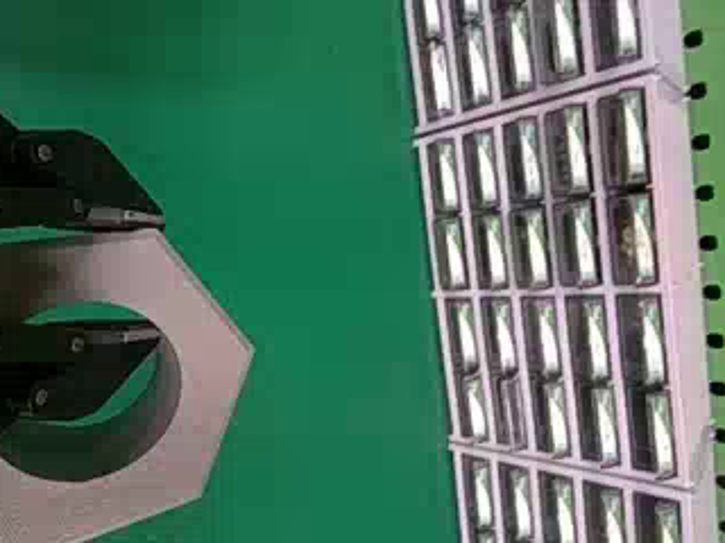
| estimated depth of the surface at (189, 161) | 33 cm |
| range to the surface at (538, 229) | 43 cm |
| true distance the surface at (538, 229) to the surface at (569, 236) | 3 cm |
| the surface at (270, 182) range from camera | 38 cm |
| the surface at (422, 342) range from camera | 51 cm |
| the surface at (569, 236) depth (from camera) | 42 cm |
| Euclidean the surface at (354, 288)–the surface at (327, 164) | 11 cm |
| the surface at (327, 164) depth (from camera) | 42 cm |
